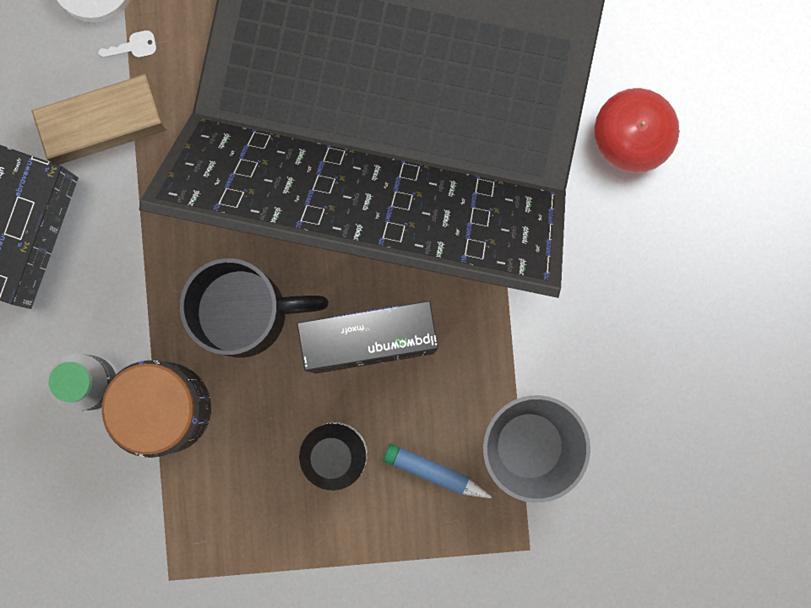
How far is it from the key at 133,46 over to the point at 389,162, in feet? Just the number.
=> 0.7
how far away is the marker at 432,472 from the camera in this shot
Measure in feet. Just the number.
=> 4.8
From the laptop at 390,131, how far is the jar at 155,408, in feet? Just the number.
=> 1.0
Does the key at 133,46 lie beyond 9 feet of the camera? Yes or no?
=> No.
